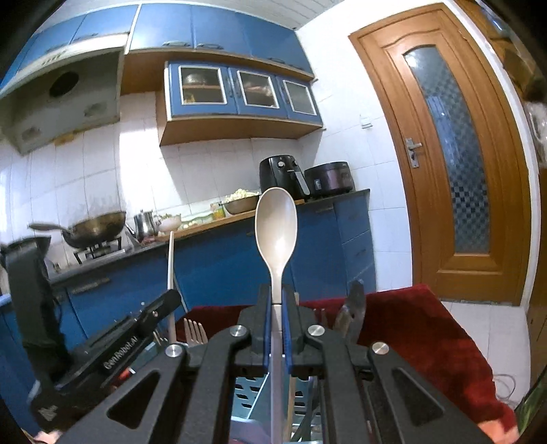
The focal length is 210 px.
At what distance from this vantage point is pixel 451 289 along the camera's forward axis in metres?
0.940

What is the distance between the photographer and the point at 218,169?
1.225 meters

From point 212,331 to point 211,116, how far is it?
949mm

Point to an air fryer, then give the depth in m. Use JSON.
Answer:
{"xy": [280, 176], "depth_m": 1.110}

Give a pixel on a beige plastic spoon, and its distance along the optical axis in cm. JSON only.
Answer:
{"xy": [276, 222], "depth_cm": 14.8}

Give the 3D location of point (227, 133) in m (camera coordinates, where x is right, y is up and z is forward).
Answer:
(-0.283, 0.635, 1.155)

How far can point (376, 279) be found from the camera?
1410mm

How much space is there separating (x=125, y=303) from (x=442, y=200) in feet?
5.050

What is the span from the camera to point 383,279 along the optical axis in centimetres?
136.9

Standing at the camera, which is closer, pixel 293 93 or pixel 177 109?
pixel 177 109

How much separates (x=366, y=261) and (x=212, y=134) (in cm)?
126.6

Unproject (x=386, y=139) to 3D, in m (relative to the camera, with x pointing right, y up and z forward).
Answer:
(0.705, 0.611, 1.073)

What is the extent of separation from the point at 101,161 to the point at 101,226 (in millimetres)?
535

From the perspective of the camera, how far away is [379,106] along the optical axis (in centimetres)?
101.8

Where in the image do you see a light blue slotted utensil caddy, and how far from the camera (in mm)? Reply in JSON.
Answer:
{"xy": [250, 389], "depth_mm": 163}

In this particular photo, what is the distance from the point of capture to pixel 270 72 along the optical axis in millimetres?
1088

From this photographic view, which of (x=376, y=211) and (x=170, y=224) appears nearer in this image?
(x=170, y=224)

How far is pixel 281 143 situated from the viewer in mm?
1521

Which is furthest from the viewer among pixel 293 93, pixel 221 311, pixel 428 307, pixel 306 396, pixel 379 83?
pixel 293 93

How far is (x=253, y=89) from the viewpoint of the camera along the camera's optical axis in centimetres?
101.8
